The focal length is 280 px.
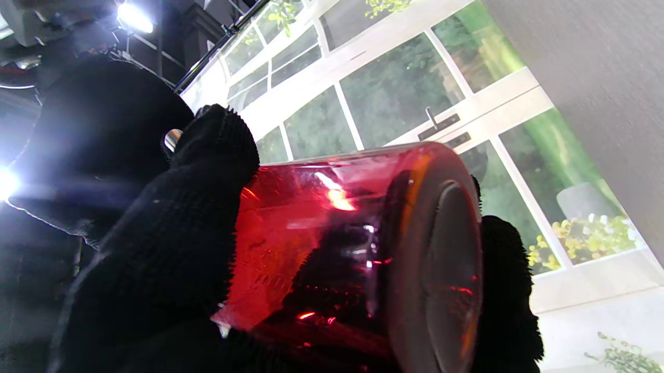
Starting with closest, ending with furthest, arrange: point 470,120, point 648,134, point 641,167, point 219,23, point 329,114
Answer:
point 648,134 < point 641,167 < point 470,120 < point 329,114 < point 219,23

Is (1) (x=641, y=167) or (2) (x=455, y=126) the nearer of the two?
(1) (x=641, y=167)

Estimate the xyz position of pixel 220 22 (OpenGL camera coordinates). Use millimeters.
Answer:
(-1371, 2320, -3708)

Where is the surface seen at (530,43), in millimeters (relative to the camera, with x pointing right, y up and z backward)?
(285, 213, -386)

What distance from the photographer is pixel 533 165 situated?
412mm

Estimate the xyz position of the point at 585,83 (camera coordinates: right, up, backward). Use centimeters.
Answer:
(28.4, 12.5, -30.3)

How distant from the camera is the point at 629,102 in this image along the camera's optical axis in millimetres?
251

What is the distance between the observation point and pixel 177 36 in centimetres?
331.8

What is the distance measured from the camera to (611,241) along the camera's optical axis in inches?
13.75

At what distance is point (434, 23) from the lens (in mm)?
563

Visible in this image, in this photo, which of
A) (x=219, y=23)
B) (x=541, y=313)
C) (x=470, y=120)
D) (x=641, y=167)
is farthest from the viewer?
(x=219, y=23)

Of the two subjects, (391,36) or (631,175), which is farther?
(391,36)

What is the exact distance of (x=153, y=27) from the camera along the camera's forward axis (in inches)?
120.36

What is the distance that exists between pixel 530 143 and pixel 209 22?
411.4cm

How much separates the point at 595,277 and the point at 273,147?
0.66m

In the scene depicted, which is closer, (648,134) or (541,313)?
(648,134)

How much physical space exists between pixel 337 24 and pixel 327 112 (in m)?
0.26

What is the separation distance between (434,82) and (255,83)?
548 millimetres

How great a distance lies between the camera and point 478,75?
481 millimetres

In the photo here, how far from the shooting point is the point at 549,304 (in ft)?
1.21

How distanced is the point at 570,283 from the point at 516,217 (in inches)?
4.06

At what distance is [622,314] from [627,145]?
7.94 inches

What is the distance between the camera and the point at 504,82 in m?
0.46
